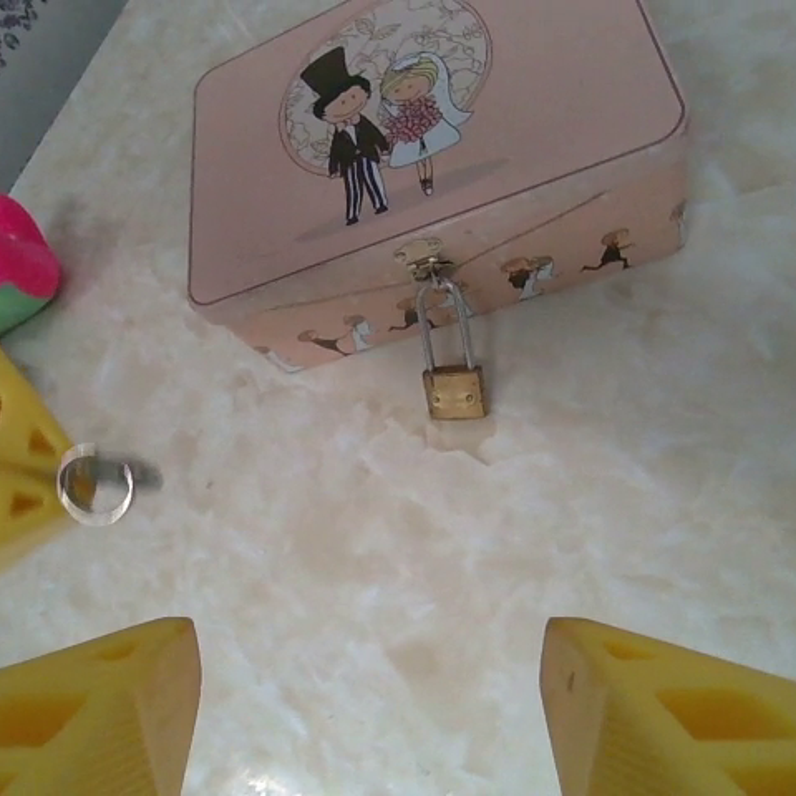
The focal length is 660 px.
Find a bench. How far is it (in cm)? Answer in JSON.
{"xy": [698, 499], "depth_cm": 28.3}
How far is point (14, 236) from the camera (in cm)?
49.3
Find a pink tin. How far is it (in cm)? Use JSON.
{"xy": [499, 150], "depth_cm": 28.7}
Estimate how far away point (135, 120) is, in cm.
57.0
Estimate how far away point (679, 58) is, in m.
0.367
